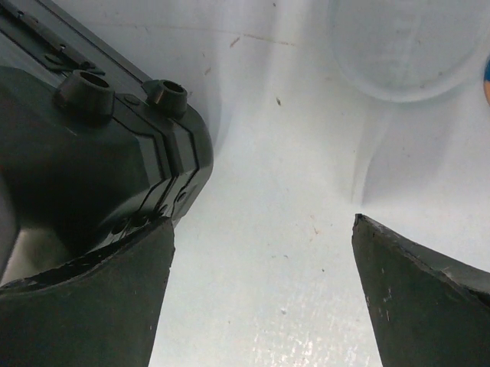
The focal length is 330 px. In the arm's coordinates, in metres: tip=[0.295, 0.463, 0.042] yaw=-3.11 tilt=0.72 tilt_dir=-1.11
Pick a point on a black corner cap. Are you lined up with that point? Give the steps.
Black corner cap: pixel (166, 93)
Spot straight below the gripper: (277, 208)
Gap right in the picture ≈ -0.038 m
Gap up in the picture ≈ 0.057 m
Picture right, in the arm's axes = (cos(yaw), sin(yaw)) = (cos(-3.11), sin(-3.11)) = (-1.000, -0.032)
Picture up, in the arm's axes = (-sin(yaw), cos(yaw)) = (0.032, -1.000)
Move = gap right × picture right + gap up × picture up = -0.038 × (-1.000, -0.032) + 0.057 × (0.032, -1.000) = (0.040, -0.056) m
Goal = tip + move = (0.295, 0.463) + (0.040, -0.056) = (0.335, 0.407) m
Distance to move = √(0.040² + (-0.056)²) = 0.069 m
Lined up (within 0.02 m)? 0.069 ≥ 0.02, so no
